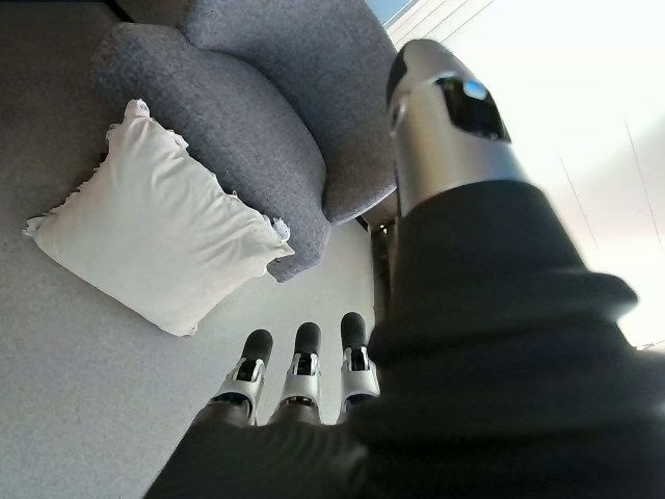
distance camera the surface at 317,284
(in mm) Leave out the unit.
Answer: 1565
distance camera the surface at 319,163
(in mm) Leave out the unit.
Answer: 1127
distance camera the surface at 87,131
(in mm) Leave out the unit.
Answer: 917
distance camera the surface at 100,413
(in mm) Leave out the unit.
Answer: 652
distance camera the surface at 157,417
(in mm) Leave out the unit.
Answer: 728
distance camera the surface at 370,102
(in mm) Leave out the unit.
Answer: 1142
